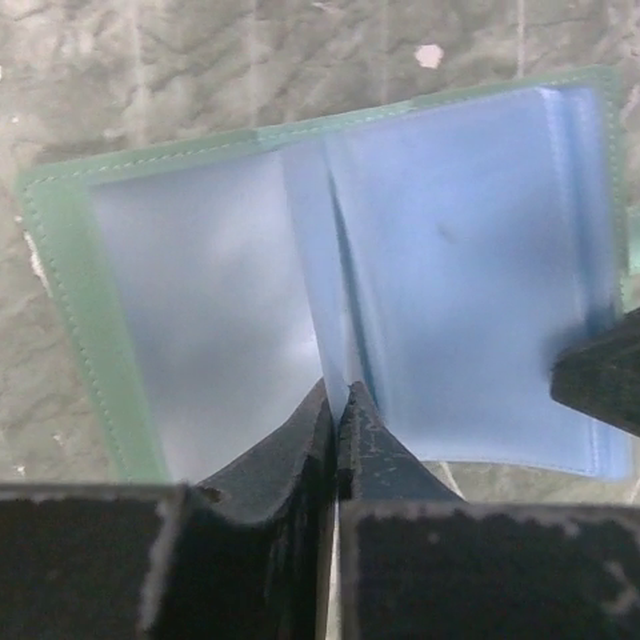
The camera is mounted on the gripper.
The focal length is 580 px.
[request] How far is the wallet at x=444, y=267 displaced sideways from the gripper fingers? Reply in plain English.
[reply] Best guess: 2.5 centimetres to the right.
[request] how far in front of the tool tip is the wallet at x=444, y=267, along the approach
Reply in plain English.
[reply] Around 2.1 centimetres to go.
